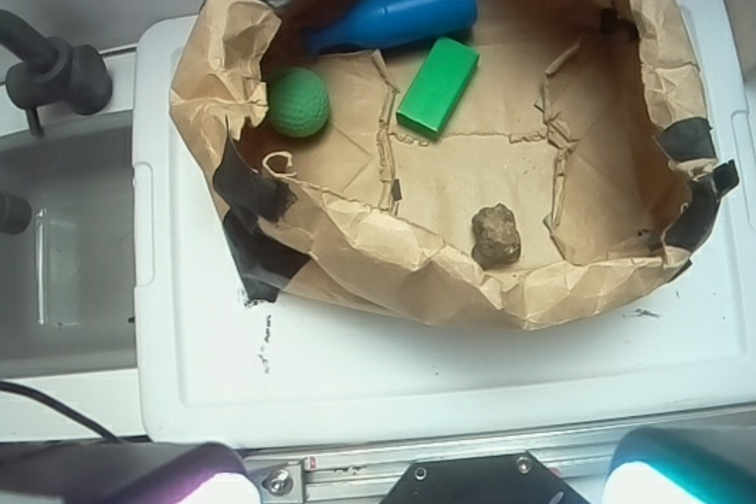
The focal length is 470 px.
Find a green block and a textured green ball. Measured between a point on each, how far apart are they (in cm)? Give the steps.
Green block: pixel (437, 85), depth ≈ 29.5 cm
Textured green ball: pixel (298, 102), depth ≈ 27.6 cm
Gap across the image ≈ 8.6 cm
Depth gap = 29.5 − 27.6 = 1.9 cm
Distance = √(gap across the image² + depth gap²) = √(8.6² + 1.9²) = 8.8 cm
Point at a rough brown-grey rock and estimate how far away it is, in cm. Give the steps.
Position in the image: (495, 234)
Edge pixels: (473, 236), (519, 236)
Size in pixels = 519 − 473 = 46 px
Real size ≈ 2.8 cm
Depth = focal length × real size ÷ size in pixels = 470 × 2.8 ÷ 46 = 28.6 cm
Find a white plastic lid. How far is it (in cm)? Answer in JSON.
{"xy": [456, 372], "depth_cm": 28.9}
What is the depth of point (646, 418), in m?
0.285
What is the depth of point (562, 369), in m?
0.288
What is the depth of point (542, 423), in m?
0.285
